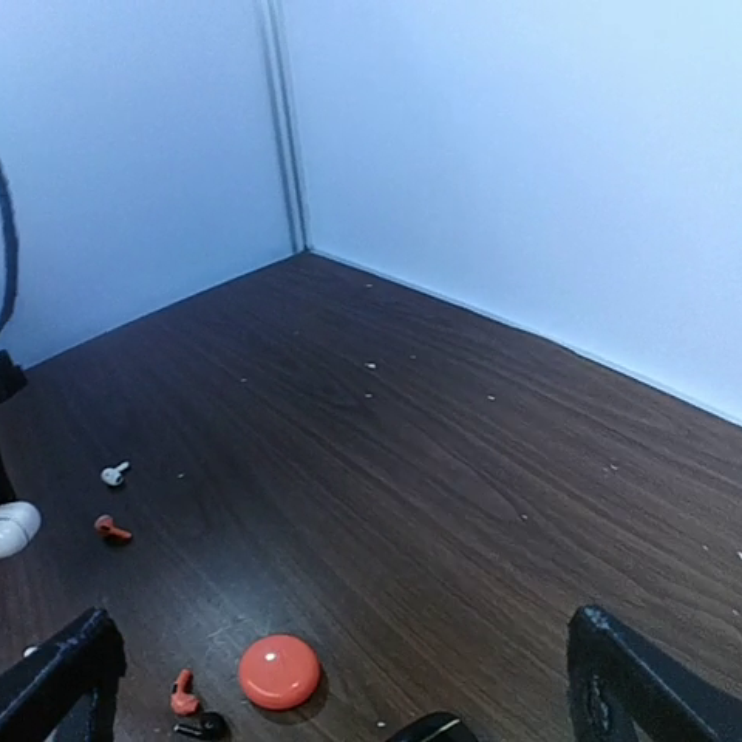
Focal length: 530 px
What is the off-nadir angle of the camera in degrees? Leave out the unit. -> 57
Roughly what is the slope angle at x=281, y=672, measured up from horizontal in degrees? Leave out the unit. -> 4
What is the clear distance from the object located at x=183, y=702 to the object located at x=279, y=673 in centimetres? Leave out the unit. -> 2.9
